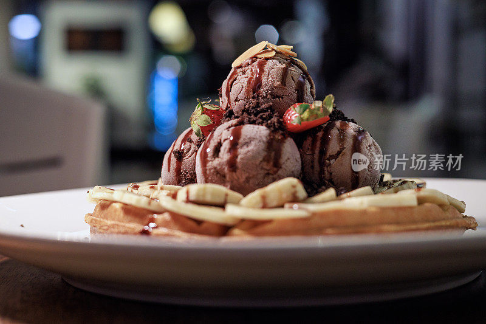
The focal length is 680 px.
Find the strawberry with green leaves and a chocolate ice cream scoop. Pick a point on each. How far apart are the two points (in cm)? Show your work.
Strawberry with green leaves: at (308, 114), depth: about 34.4 cm
Chocolate ice cream scoop: at (246, 157), depth: about 33.7 cm
Offset in the image plane: about 3.8 cm
Depth offset = 34.4 - 33.7 = 0.7 cm
Straight-line distance = sqrt(offset in the image plane^2 + depth offset^2) = sqrt(3.8^2 + 0.7^2) = 3.9 cm
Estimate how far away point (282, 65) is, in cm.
38.0
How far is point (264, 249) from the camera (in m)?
0.239
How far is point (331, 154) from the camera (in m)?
0.352
